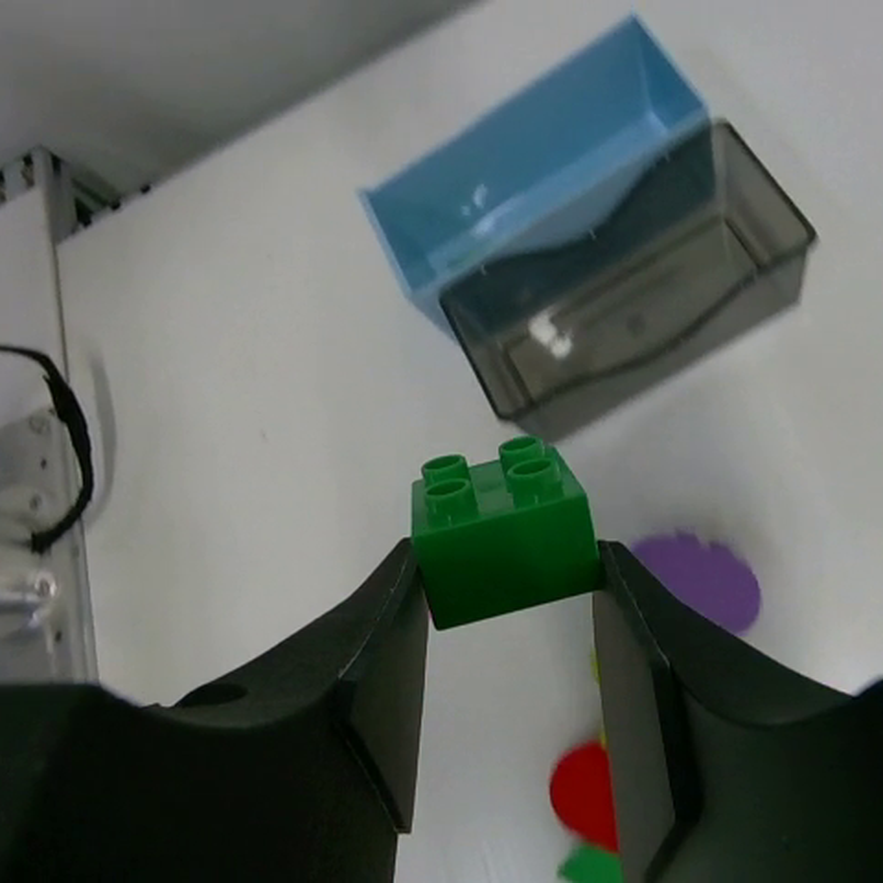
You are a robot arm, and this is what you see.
The camera sees the green lego at 503,532 at a depth of 12.6 cm.
The vector from the light blue bin at 543,166 to the green lego at 503,532 has a length of 33.9 cm.
The green lego at 503,532 is roughly 3.1 cm across.
The camera sees the light blue bin at 543,166 at a depth of 41.5 cm.
